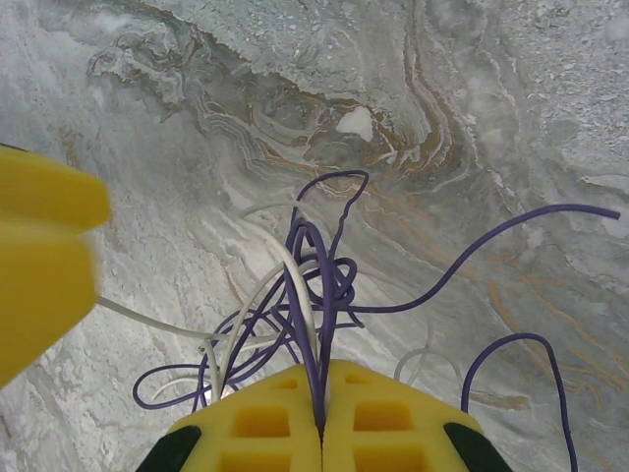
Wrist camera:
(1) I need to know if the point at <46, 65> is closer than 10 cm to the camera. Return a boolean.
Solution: false
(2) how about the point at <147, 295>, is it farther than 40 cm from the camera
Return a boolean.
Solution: false
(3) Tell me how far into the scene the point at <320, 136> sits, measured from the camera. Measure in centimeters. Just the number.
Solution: 21.3
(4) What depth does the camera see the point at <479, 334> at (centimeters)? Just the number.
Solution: 16.7
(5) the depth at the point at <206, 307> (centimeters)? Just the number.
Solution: 21.4
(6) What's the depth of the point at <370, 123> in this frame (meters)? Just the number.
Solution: 0.205
